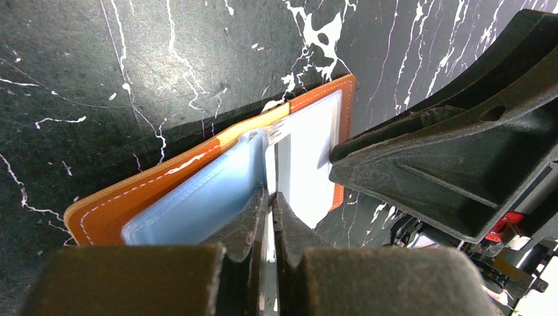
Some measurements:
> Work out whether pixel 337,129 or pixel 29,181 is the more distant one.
pixel 337,129
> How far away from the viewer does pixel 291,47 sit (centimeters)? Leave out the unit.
13.4
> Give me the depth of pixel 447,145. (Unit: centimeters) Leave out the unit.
13.4
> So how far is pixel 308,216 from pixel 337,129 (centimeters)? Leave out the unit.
6.0
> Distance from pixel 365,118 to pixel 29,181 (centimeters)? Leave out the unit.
19.0
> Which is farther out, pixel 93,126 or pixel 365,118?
pixel 365,118
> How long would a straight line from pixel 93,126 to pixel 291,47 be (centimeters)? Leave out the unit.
9.0
